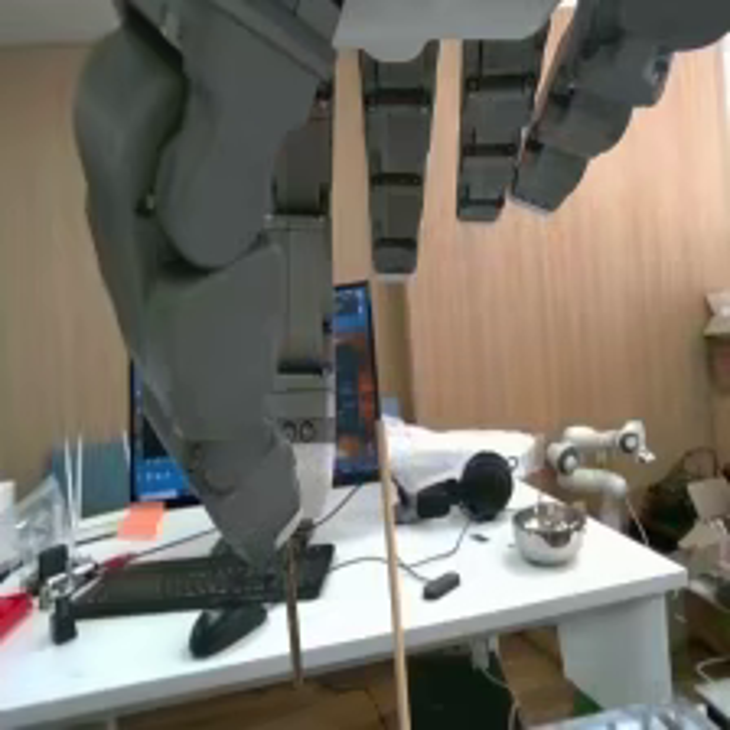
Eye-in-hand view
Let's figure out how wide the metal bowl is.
96 mm
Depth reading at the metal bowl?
677 mm
